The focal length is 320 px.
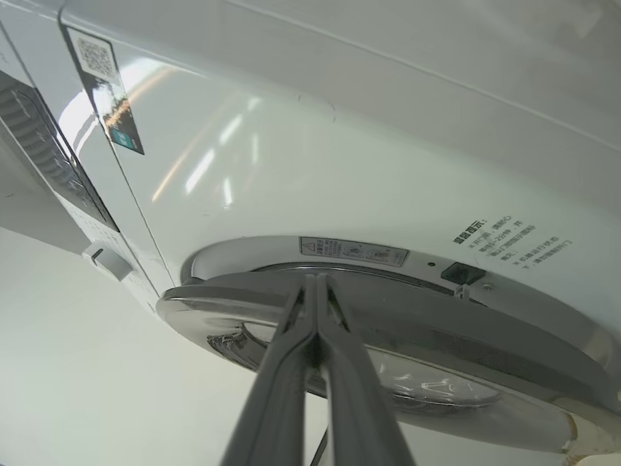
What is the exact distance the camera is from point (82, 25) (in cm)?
11.4

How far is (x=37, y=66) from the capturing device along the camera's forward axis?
0.141 m

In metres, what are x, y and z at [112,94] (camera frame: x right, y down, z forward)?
(-0.083, -0.057, 0.133)

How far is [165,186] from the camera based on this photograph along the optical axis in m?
0.164

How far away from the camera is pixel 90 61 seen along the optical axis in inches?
4.91

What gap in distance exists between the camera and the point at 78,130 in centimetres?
16.0

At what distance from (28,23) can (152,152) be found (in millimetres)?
64

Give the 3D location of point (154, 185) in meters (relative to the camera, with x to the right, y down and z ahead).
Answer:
(-0.082, -0.025, 0.166)

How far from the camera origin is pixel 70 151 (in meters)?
0.178

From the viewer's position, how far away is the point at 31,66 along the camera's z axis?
0.468ft

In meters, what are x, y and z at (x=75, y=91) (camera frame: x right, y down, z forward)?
(-0.104, -0.062, 0.140)

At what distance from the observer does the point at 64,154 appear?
18.3 cm

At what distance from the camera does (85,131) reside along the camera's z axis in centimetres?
15.7
